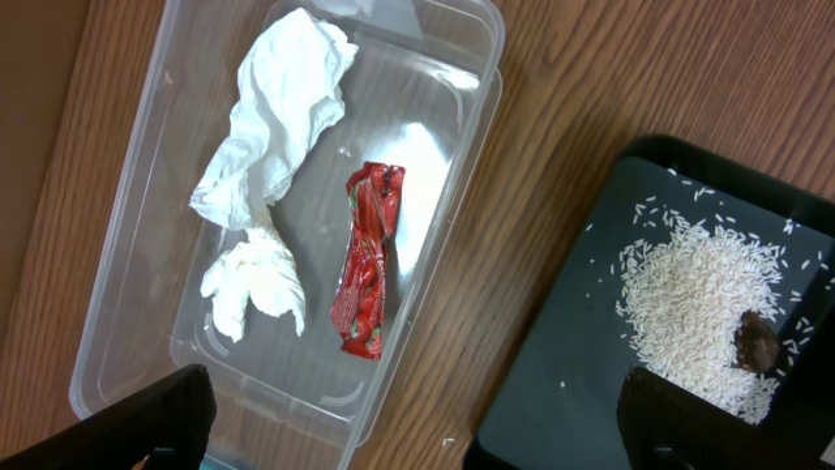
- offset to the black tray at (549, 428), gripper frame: right: 4 inches; down: 8 inches; forward: 6 inches
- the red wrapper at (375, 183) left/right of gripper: left
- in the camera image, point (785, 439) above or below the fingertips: below
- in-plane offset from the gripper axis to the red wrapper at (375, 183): left: 1 inch; down: 1 inch
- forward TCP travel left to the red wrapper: 9 inches
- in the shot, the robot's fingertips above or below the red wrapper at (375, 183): below
